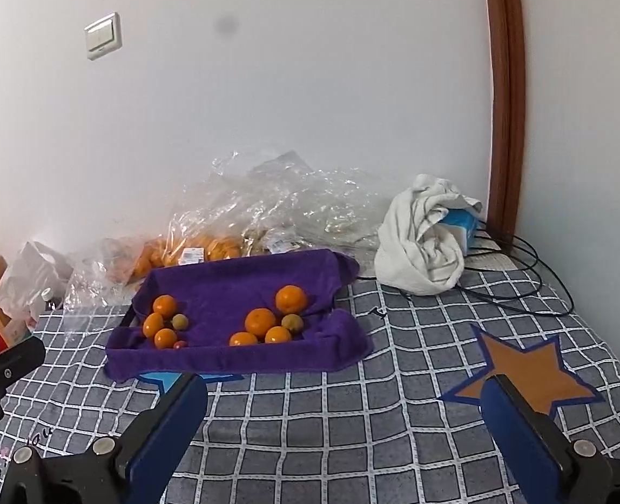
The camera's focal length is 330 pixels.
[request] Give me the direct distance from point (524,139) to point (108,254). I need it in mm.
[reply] 856
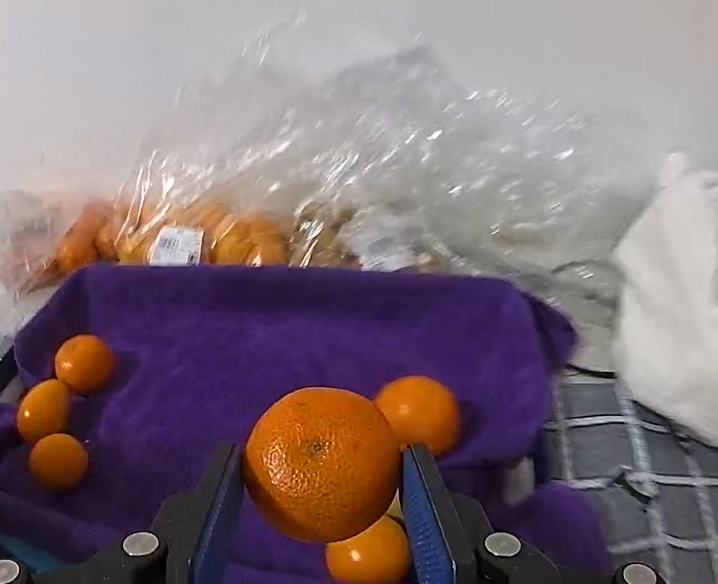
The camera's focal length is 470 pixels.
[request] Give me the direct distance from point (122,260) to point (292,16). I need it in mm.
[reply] 272
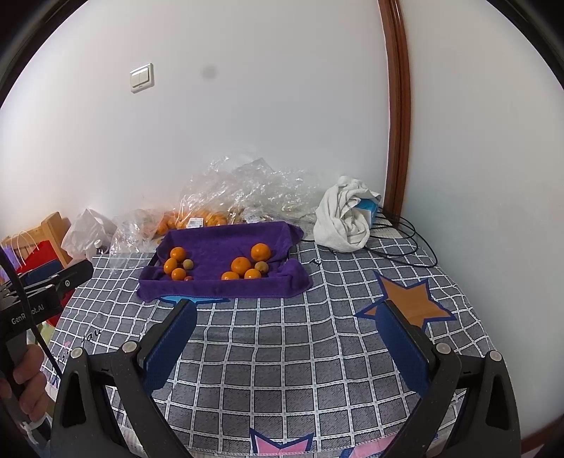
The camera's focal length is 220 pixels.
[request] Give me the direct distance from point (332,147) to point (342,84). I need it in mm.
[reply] 211
